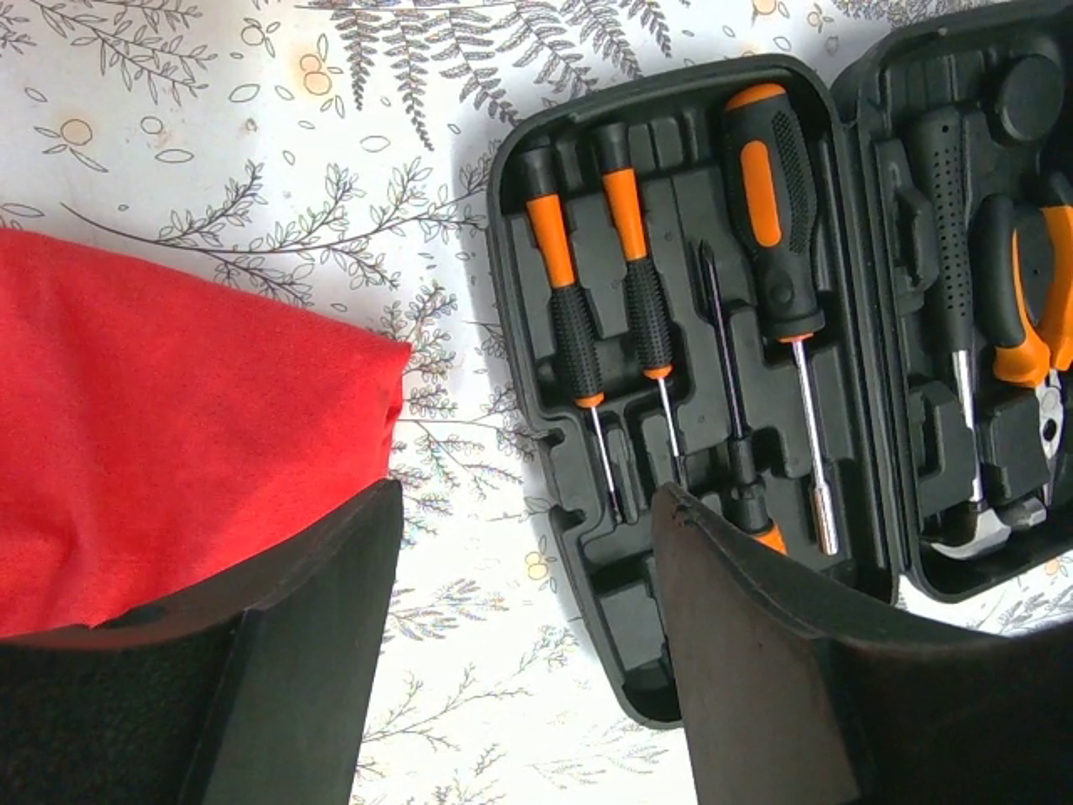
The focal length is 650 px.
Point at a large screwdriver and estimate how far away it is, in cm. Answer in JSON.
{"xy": [768, 171], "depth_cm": 23.9}
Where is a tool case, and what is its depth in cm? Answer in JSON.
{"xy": [899, 453], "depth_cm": 28.3}
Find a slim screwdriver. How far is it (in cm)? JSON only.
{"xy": [646, 302], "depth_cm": 24.3}
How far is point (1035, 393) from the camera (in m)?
0.310
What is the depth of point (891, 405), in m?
0.278
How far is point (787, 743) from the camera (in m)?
0.072
